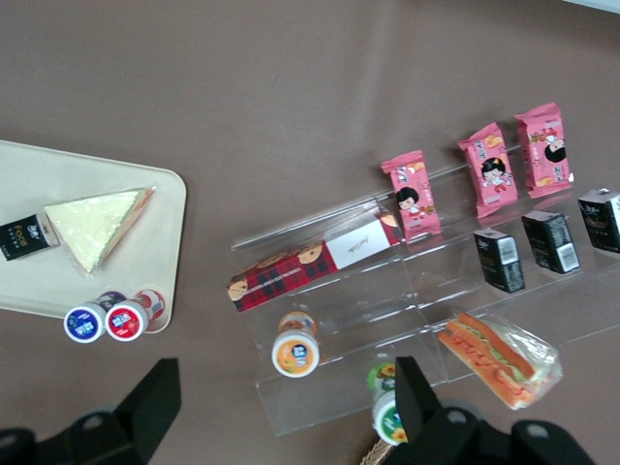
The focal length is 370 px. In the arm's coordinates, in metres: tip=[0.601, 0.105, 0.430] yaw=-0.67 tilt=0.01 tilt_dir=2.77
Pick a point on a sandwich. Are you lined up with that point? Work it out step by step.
Sandwich: pixel (515, 363)
Going straight down, the gripper lands at: (312, 230)
Error right in the picture ≈ 0.204 m
Error up in the picture ≈ -0.108 m
Picture right, in the arm's axes = (cos(yaw), sin(yaw)) = (cos(-0.67), sin(-0.67)) = (0.784, -0.621)
Picture up, in the arm's axes = (-sin(yaw), cos(yaw)) = (0.621, 0.784)
Move = error right × picture right + error up × picture up = 0.204 × (0.784, -0.621) + (-0.108) × (0.621, 0.784) = (0.093, -0.211) m
Target = tip + move = (0.601, 0.105) + (0.093, -0.211) = (0.694, -0.106) m
Distance to move = √(0.093² + (-0.211)²) = 0.231 m
Lined up (within 0.02 m)? 0.231 ≥ 0.02, so no
